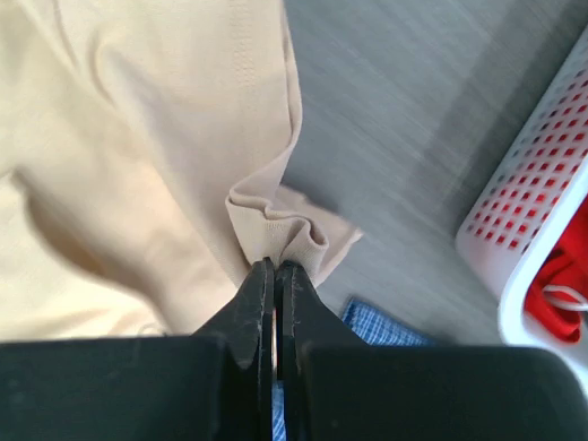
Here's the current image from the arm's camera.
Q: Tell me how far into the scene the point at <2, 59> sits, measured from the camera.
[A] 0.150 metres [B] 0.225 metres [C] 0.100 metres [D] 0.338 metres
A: [B]
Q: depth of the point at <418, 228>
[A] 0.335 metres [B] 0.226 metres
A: [A]
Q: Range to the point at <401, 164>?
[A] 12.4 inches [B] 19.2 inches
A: [A]
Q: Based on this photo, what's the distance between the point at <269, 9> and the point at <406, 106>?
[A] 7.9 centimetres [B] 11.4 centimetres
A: [B]
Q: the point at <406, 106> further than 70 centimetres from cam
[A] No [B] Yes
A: [A]
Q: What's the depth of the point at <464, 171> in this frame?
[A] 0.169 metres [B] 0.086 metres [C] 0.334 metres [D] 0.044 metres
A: [C]
